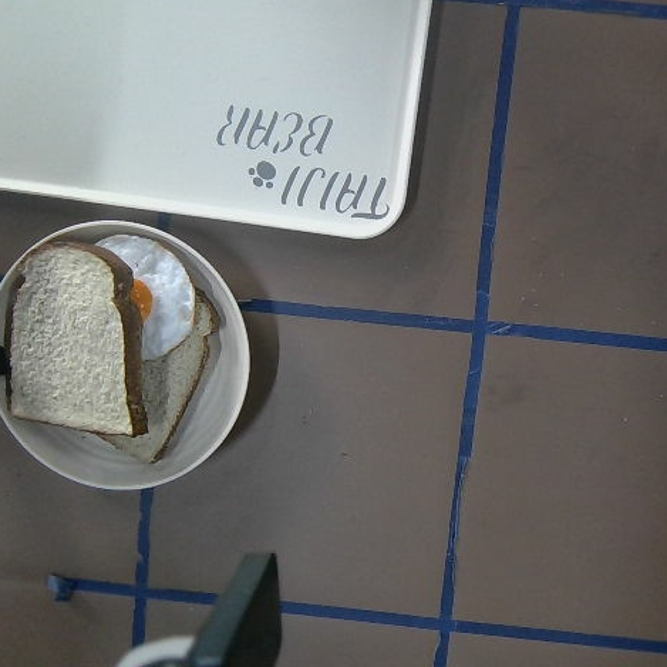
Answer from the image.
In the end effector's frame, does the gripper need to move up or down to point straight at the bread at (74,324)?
Up.
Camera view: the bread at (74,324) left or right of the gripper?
Left.
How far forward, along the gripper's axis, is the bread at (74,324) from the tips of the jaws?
About 0.308 m.
